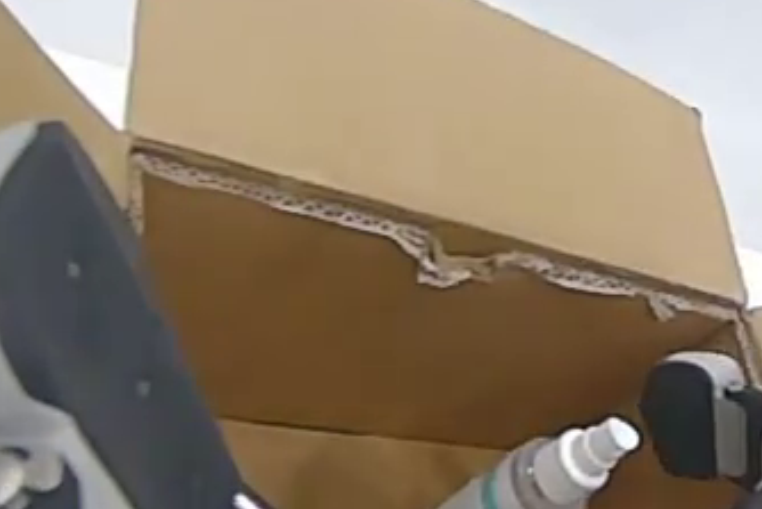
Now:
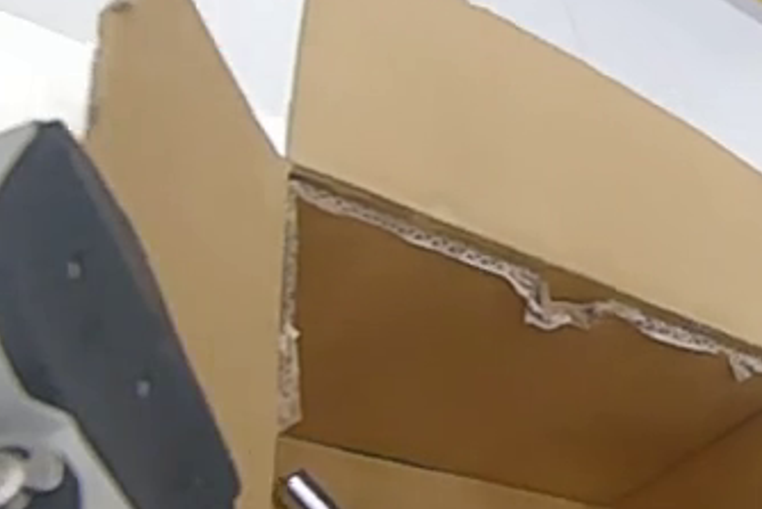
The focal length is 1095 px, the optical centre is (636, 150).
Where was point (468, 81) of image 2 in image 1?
[339, 29]
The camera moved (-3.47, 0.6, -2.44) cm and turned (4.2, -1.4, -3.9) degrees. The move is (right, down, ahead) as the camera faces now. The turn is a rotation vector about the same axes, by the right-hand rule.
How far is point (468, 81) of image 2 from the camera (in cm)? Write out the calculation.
Match in image 1: (339, 29)
Lens distortion: small
Without the rotation = (339, 29) rotated by (-4.2, 1.4, 3.9) degrees = (375, 91)
Parallax in x = 375 - 468 = -93 px
Pixels from centre = 375 - 636 = -261 px
Depth = (focal length × move right - pixels from centre × move ahead) / parallax = (1095 × (-3.47) - (-261) × (-2.44)) / (-93) = (-3799.65 - 636.84) / (-93) = -4436.49 / (-93) = 47.7 cm
